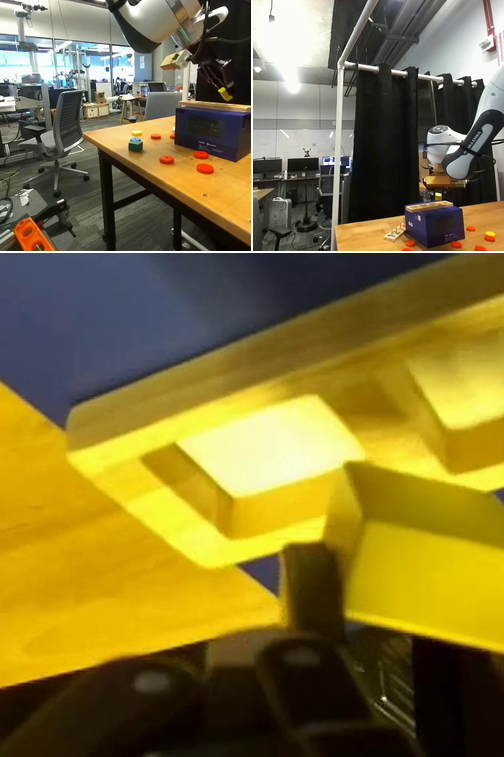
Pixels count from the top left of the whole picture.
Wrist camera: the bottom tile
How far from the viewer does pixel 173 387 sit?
0.195 metres

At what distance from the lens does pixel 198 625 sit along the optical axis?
0.580 m

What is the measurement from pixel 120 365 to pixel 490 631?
8.7cm

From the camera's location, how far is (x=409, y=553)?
0.154 meters

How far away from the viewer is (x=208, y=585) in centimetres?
53.7

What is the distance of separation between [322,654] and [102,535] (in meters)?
0.374

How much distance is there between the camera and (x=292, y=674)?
12.3 cm

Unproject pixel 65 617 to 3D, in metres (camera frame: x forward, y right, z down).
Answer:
(0.568, -0.104, 0.062)

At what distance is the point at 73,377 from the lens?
0.658ft

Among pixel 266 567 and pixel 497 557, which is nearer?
pixel 497 557

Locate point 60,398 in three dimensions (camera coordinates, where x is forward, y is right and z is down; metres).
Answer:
(0.207, -0.039, -0.022)

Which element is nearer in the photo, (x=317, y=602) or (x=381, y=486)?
(x=317, y=602)

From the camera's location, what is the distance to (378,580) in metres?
0.156

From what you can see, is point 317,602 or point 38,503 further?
point 38,503

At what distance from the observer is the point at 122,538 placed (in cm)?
49.8

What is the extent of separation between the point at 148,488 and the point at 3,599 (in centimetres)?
35.7

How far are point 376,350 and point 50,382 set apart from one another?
6.7cm
